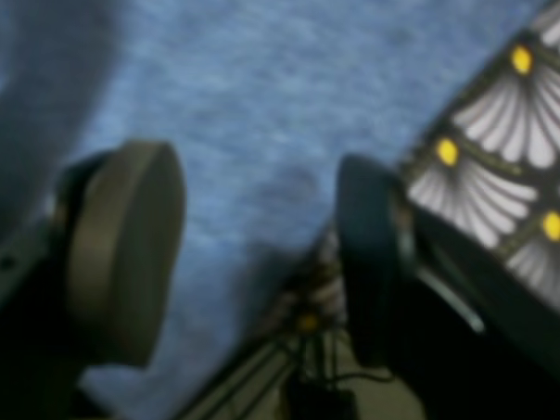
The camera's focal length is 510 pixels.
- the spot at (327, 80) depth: 5.4 inches.
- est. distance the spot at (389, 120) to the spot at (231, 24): 2.1 inches.
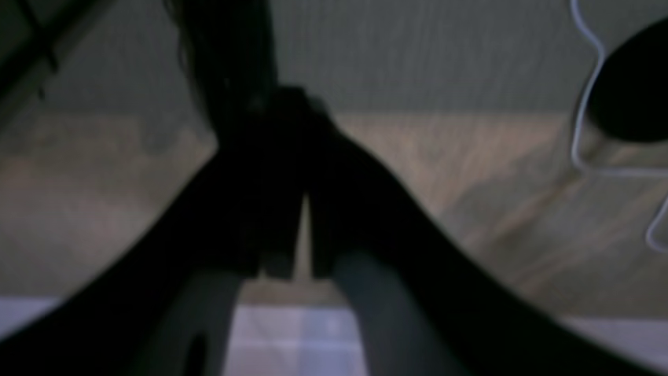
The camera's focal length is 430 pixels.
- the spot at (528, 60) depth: 13.4 inches.
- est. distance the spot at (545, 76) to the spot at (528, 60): 0.9 inches.
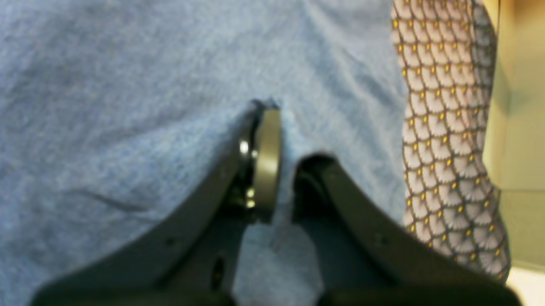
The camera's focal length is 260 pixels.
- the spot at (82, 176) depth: 5.5 inches.
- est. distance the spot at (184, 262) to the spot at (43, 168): 5.0 inches.
